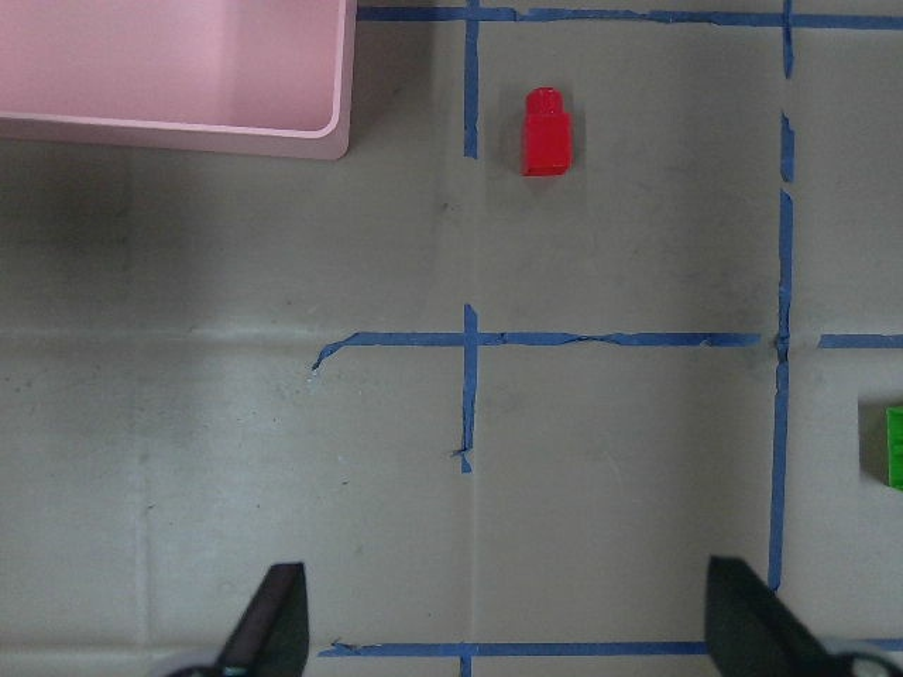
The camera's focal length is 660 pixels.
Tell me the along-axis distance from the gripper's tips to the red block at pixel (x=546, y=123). It's 320 mm.
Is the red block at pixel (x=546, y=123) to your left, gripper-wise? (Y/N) N
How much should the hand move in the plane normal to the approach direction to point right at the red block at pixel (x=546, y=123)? Go 52 mm right and 174 mm up.
